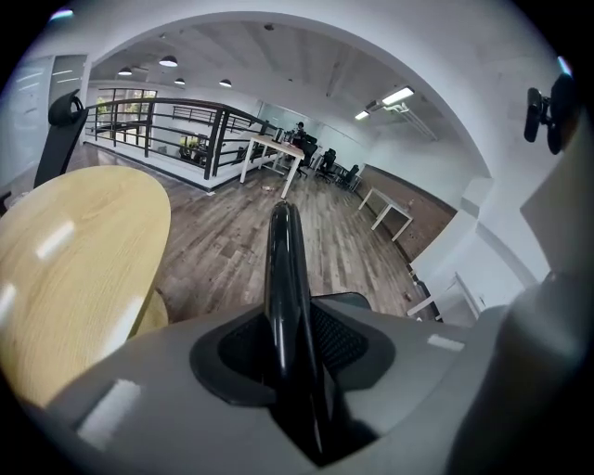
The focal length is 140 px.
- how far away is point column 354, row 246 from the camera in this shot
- 1.97m
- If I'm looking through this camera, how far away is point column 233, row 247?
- 1.10m
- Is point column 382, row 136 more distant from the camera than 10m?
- no
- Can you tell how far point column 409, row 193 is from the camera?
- 2.89m
